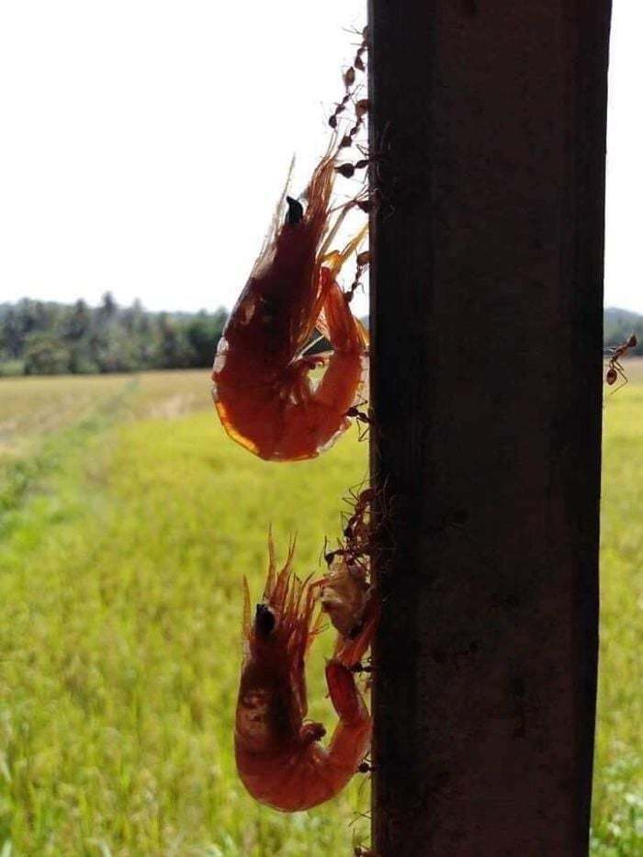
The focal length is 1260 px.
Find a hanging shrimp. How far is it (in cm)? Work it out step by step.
Position in the image: (284, 336)
Edge pixels: (273, 457), (328, 154)
Apparent span = sqrt((328 - 273)^2 + (457 - 154)^2) = 308 px
True span: about 5.5 cm
Depth = focal length * true span / apparent span = 1260 * 5.5 / 308 = 22.5 cm
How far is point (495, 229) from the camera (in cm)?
19.4
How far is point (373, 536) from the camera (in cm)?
20.3
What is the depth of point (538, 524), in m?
0.20
